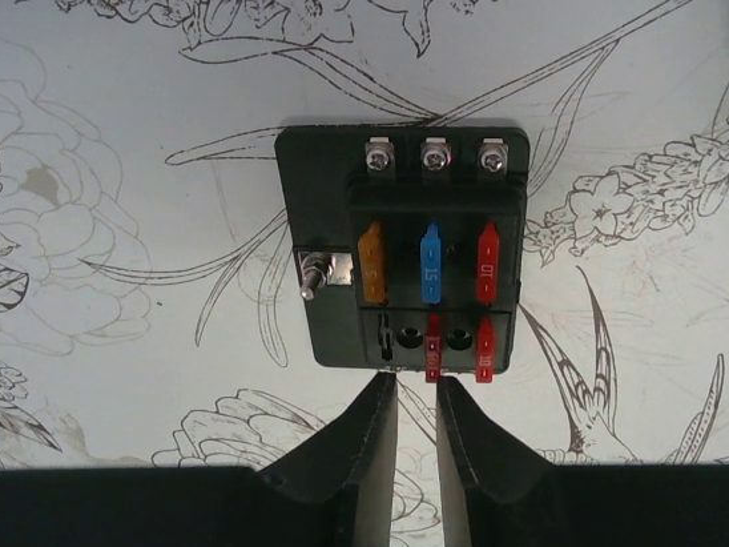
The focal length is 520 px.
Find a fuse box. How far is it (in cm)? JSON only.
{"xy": [407, 216], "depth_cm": 13.6}
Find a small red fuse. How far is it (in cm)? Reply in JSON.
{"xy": [434, 329], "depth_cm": 15.4}
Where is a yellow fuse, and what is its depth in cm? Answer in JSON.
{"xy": [371, 249], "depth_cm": 13.7}
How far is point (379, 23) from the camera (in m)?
0.128
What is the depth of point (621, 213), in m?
0.151
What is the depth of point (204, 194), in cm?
16.1
